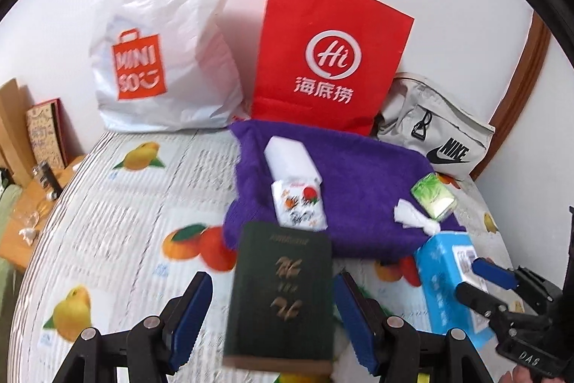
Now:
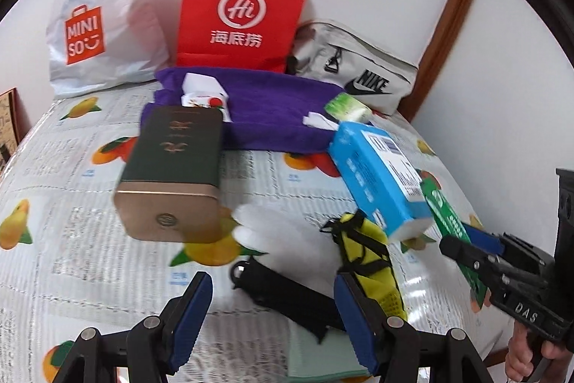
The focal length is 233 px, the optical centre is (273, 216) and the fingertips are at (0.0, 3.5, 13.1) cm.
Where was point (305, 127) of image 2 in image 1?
[397, 227]
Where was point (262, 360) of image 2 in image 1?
out of view
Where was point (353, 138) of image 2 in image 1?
[443, 257]
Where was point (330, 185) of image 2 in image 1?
[411, 298]
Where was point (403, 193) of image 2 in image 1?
[474, 323]
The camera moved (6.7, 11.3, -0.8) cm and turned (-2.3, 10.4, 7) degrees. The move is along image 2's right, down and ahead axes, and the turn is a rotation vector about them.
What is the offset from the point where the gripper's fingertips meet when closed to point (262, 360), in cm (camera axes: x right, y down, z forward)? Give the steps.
In image 1: out of view, so can't triangulate
Estimated depth ≈ 14.6 cm
Right of the camera ≈ -0.8 cm
Down from the camera ≈ 10.4 cm
Offset = (right, down, depth) - fingertips = (-0.8, 10.4, 14.6) - (0.0, 3.5, 13.1) = (-0.8, 6.9, 1.5) cm
Would closing now pinch that exact spot? no
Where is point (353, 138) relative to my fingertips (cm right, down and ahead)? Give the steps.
In image 1: (443, 257)
Lens distortion: too large to triangulate
Estimated depth ≈ 25.8 cm
Right of the camera ≈ 9.7 cm
Down from the camera ≈ -9.5 cm
Offset = (right, down, depth) - fingertips = (9.7, -9.5, 25.8) - (0.0, 3.5, 13.1) = (9.7, -13.0, 12.7) cm
Would closing now pinch that exact spot? no
